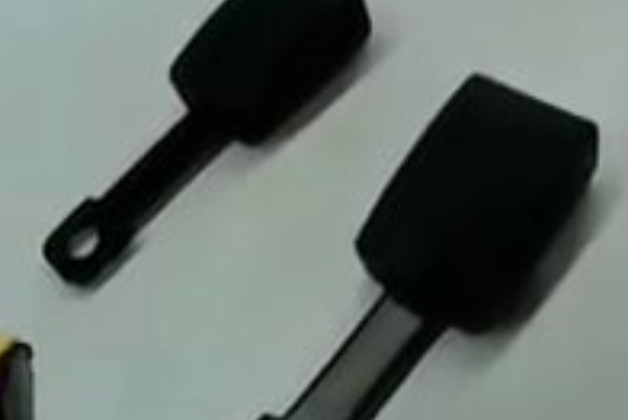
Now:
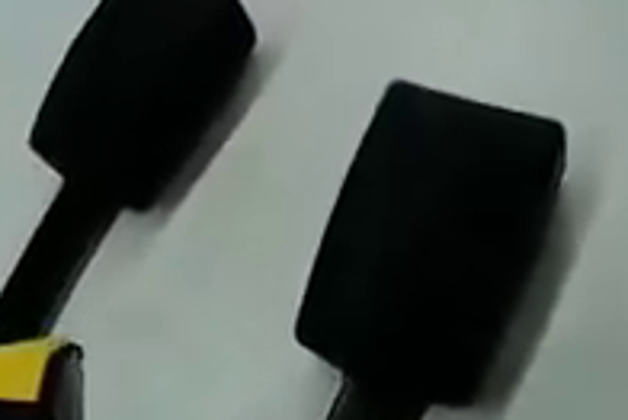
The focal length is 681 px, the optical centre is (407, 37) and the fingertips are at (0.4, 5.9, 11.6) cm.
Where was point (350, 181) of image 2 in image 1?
[421, 141]
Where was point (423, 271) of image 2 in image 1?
[467, 211]
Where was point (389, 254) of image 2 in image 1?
[443, 195]
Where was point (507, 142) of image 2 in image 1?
[549, 131]
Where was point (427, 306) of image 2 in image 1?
[465, 237]
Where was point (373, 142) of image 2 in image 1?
[445, 116]
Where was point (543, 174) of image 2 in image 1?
[575, 160]
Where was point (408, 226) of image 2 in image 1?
[463, 176]
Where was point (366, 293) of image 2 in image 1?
[414, 228]
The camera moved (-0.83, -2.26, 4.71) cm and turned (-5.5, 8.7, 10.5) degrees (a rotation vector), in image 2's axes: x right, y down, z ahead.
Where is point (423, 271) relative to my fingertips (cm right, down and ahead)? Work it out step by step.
Match in image 1: (467, 211)
Lens distortion: small
With the camera's turn undone = (467, 211) rotated by (5.5, -8.7, -10.5) degrees = (388, 138)
Parallax in y = 138 − 271 = -133 px
Pixels from centre = 138 − 37 = 101 px
Depth = (focal length × move down − pixels from centre × move ahead) ÷ parallax = (681 × (-2.26) − 101 × 4.71) ÷ (-133) = (-1539.06 − 475.71) ÷ (-133) = -2014.77 ÷ (-133) = 15.1 cm
Right of the camera ≈ 0.4 cm
Down from the camera ≈ 5.4 cm
From the fingertips = (right, down, depth) − fingertips = (0.4, 5.4, 15.1) − (0.4, 5.9, 11.6) = (0.0, -0.5, 3.5) cm
If I closed now, would that point be between the fingertips? no
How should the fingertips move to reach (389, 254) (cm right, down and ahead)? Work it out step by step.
Match in image 1: (443, 195)
Lens distortion: small
With the camera's turn undone = (443, 195) rotated by (5.5, -8.7, -10.5) degrees = (362, 128)
Parallax in y = 128 − 254 = -126 px
Pixels from centre = 128 − 37 = 91 px
Depth = (focal length × move down − pixels from centre × move ahead) ÷ parallax = (681 × (-2.26) − 91 × 4.71) ÷ (-126) = (-1539.06 − 428.61) ÷ (-126) = -1967.67 ÷ (-126) = 15.6 cm
Right of the camera ≈ -0.4 cm
Down from the camera ≈ 5.2 cm
From the fingertips = (right, down, depth) − fingertips = (-0.4, 5.2, 15.6) − (0.4, 5.9, 11.6) = (-0.8, -0.7, 4.0) cm
If I closed now, would that point be between the fingertips? no
